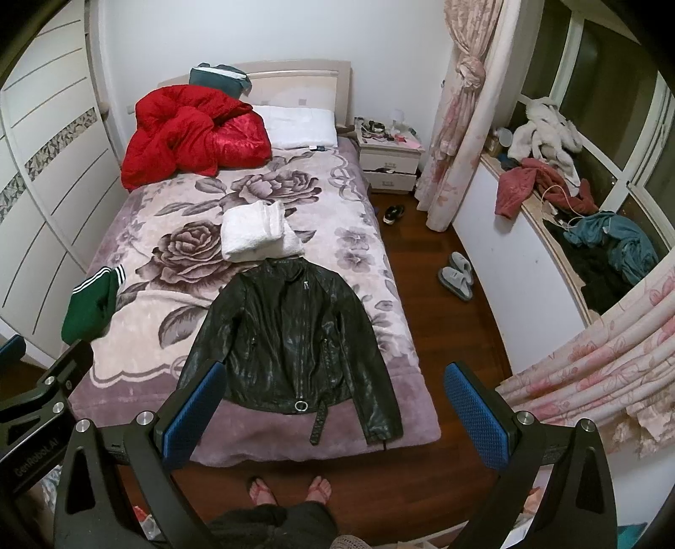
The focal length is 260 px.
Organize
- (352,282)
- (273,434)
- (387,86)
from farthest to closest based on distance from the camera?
(387,86) → (352,282) → (273,434)

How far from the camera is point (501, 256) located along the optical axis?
132.3 centimetres

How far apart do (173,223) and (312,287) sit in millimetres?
808

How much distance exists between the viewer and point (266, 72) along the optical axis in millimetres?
1374

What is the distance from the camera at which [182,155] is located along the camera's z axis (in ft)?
3.960

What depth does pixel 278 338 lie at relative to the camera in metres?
0.807

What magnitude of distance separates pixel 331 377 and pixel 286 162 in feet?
4.181

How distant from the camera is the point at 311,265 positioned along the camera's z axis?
990mm

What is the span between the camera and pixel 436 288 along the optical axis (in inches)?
64.02

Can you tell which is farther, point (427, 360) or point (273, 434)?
point (427, 360)

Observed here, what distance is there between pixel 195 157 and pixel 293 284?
103.9 cm

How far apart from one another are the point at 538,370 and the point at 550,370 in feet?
0.283

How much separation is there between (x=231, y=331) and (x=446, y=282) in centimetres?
134.7

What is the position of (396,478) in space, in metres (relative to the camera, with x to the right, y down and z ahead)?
(0.293, 0.911, 0.977)

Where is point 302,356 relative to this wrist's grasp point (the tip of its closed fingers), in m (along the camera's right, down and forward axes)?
(-0.101, 0.176, 0.656)

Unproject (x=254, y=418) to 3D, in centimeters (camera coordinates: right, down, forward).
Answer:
(-23.3, 37.7, 66.0)

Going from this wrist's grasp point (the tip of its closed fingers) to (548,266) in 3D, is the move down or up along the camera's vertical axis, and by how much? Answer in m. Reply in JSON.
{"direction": "up", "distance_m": 0.140}

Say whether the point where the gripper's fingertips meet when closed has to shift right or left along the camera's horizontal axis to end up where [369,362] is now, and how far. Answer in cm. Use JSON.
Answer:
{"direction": "right", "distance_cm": 10.7}

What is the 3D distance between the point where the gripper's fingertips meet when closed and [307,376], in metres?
0.669

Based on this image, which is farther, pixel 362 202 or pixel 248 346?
pixel 362 202

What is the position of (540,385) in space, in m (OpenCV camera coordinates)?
(0.924, 0.439, 0.837)

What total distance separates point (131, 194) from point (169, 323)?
110.6 cm

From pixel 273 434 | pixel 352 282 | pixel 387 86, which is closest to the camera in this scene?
pixel 273 434

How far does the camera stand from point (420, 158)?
188.4cm

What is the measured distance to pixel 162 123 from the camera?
1150 mm

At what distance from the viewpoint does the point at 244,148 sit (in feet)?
4.210

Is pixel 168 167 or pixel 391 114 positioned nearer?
pixel 168 167
